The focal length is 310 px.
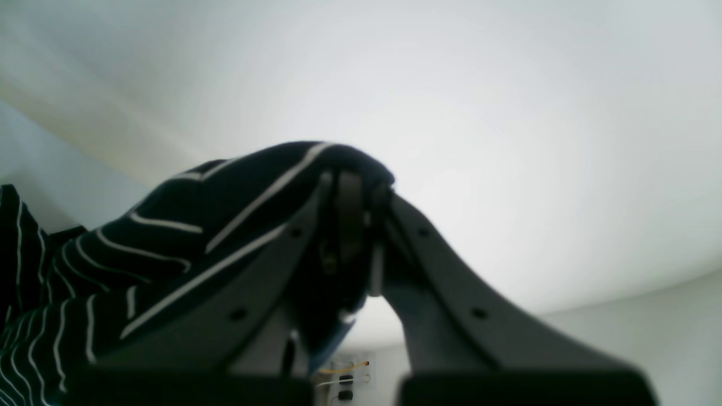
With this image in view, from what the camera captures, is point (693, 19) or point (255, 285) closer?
point (255, 285)

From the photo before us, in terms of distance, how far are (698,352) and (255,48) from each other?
137.7 centimetres

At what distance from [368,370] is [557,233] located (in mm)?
1224

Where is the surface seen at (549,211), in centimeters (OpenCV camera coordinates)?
(44.1, 2.0, 72.4)

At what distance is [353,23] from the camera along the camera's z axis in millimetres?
444

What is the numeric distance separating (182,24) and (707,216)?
1.173m

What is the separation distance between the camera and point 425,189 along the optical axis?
2.205ft

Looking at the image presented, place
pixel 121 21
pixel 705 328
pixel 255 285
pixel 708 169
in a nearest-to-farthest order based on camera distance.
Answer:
1. pixel 255 285
2. pixel 121 21
3. pixel 708 169
4. pixel 705 328

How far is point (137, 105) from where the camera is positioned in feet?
1.729

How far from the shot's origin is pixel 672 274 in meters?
0.911

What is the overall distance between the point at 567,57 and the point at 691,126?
31.4 cm

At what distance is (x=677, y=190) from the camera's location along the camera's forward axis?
674 millimetres

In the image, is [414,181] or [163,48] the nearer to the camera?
[163,48]

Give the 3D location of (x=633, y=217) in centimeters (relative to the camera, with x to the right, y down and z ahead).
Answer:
(65.5, 3.5, 74.1)

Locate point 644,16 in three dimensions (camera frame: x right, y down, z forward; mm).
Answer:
(409, -271, 439)

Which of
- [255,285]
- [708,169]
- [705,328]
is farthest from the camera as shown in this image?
[705,328]

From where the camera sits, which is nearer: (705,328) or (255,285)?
(255,285)

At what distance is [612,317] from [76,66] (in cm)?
149.7

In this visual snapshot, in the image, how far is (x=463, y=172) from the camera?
638 millimetres

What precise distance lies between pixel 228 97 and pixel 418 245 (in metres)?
0.534

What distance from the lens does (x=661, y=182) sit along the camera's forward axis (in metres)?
0.661

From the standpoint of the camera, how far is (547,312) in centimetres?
108.6

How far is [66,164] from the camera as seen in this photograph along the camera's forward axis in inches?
18.24
